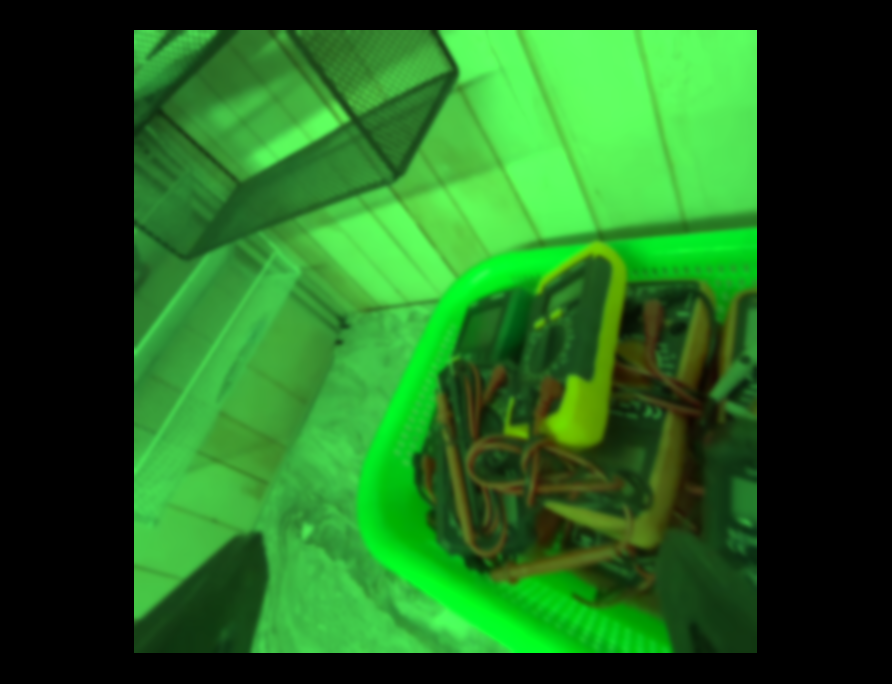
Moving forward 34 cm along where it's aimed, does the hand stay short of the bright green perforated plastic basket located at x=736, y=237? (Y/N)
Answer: N
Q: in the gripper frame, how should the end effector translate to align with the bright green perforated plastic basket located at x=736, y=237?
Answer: The offset is 18.1 cm right and 0.5 cm up.
